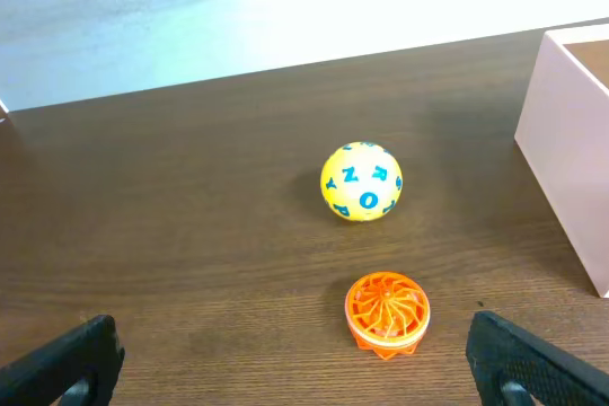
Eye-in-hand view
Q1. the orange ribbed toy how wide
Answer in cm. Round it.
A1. 5cm

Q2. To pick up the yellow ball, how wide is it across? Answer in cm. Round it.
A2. 6cm

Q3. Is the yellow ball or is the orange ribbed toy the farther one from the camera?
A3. The yellow ball

